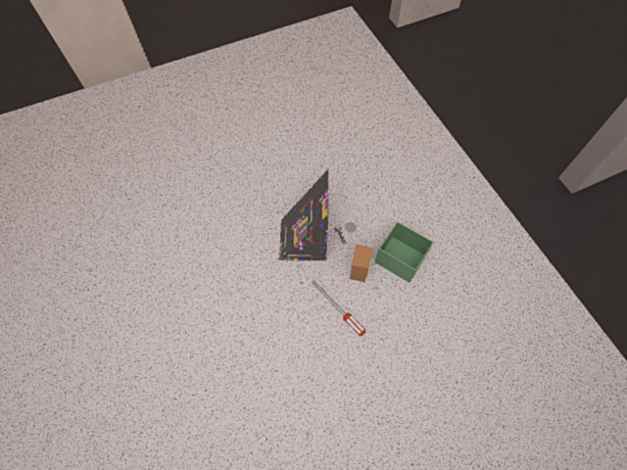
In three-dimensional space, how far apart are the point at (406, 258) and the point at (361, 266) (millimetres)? 119
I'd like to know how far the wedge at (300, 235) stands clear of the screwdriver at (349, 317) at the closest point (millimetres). 42
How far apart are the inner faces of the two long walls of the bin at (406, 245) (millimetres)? 62
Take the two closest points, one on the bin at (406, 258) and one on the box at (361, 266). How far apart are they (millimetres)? 11
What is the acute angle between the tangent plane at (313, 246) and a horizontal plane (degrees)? 90
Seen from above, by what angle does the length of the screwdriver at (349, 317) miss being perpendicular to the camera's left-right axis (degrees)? 41
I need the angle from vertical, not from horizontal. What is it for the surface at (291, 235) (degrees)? 28
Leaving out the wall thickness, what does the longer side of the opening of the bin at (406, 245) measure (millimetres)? 70
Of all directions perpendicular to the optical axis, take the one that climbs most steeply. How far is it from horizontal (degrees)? 27
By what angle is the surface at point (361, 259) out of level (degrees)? 0
